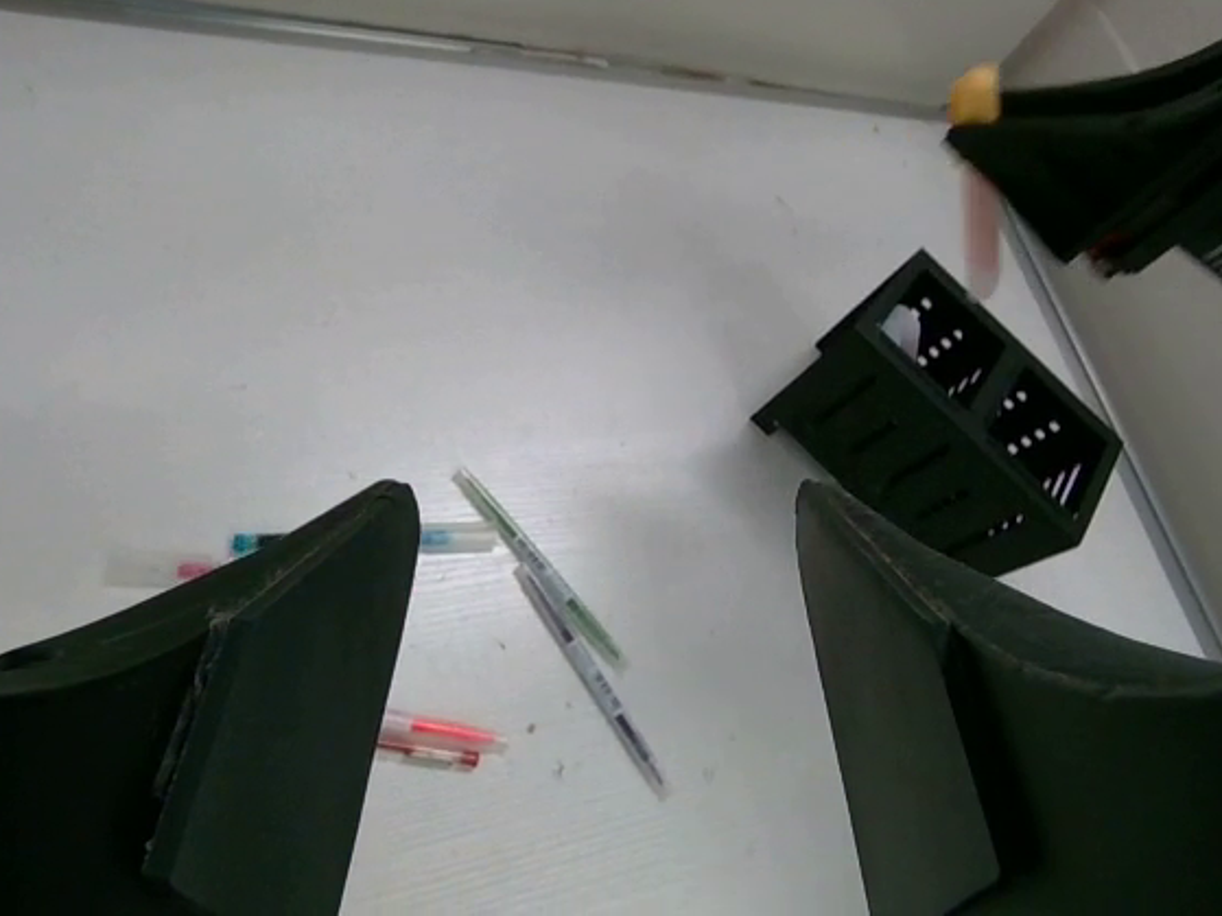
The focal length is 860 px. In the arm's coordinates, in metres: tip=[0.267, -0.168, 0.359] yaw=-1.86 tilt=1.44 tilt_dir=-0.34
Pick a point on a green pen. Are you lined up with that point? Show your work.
Green pen: pixel (551, 582)
Going straight down, the gripper lands at: (365, 766)
Offset right in the picture ~ 0.090 m
Offset up in the picture ~ 0.104 m
Picture right, in the arm's axes = (cos(yaw), sin(yaw)) = (cos(-1.86), sin(-1.86)) = (-0.285, -0.958)
Picture up, in the arm's axes = (-sin(yaw), cos(yaw)) = (0.958, -0.285)
Move = offset right * picture right + offset up * picture up = 0.090 * (-0.285, -0.958) + 0.104 * (0.958, -0.285) = (0.074, -0.116) m
Target = tip + move = (0.267, -0.168) + (0.074, -0.116) = (0.341, -0.284) m
Length of the move = sqrt(0.074**2 + (-0.116)**2) = 0.138 m
Lined up (within 0.02 m)? 0.138 >= 0.02, so no
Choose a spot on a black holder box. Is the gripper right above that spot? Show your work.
Black holder box: pixel (960, 440)
Going straight down, the gripper lands at: (365, 766)
Offset right in the picture ~ 0.301 m
Offset up in the picture ~ 0.179 m
Picture right, in the arm's axes = (cos(yaw), sin(yaw)) = (cos(-1.86), sin(-1.86)) = (-0.285, -0.958)
Picture up, in the arm's axes = (-sin(yaw), cos(yaw)) = (0.958, -0.285)
Move = offset right * picture right + offset up * picture up = 0.301 * (-0.285, -0.958) + 0.179 * (0.958, -0.285) = (0.086, -0.339) m
Target = tip + move = (0.267, -0.168) + (0.086, -0.339) = (0.353, -0.507) m
Length of the move = sqrt(0.086**2 + (-0.339)**2) = 0.350 m
Lined up (within 0.02 m)? 0.350 >= 0.02, so no
